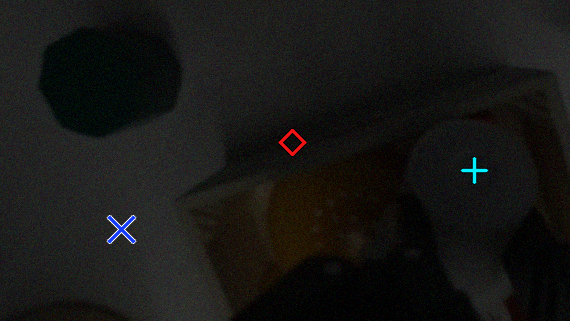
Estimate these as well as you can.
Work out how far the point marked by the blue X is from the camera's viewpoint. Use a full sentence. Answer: The photo places the point marked by the blue X at a depth of 26.3 centimeters.
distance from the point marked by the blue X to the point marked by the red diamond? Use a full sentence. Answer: The point marked by the red diamond lies at a distance from the point marked by the blue X of about 8.9 centimeters.
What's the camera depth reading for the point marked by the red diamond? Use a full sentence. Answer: The point marked by the red diamond lies at roughly 24.2 centimeters from the camera.
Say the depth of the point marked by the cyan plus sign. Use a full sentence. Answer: By my estimate, the point marked by the cyan plus sign is 14.8 centimeters from the camera.
